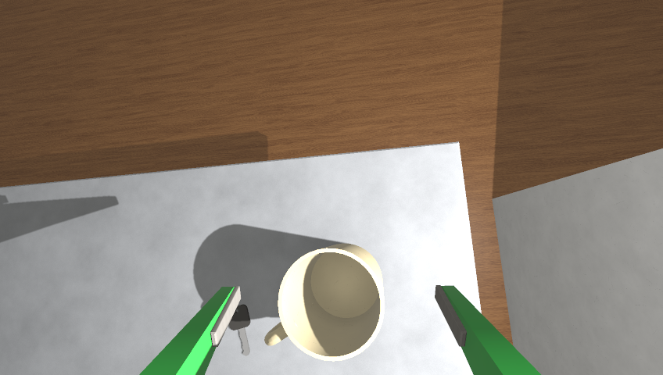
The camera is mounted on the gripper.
From the viewpoint of this photo, the mug @ (331, 303) is 33 centimeters away.
From the viewpoint of this photo, the point at (132, 178) is 39 centimeters away.
From the viewpoint of this photo, the key @ (240, 325) is 34 centimeters away.
From the viewpoint of this photo, the point at (161, 119) is 148 centimeters away.
From the viewpoint of this photo, the point at (620, 139) is 115 centimeters away.
From the viewpoint of this photo, the point at (604, 5) is 124 centimeters away.
From the lens, the point at (28, 132) is about 159 centimeters away.
The 3D distance between the key @ (240, 325) and the point at (59, 290) comes to 25 centimeters.
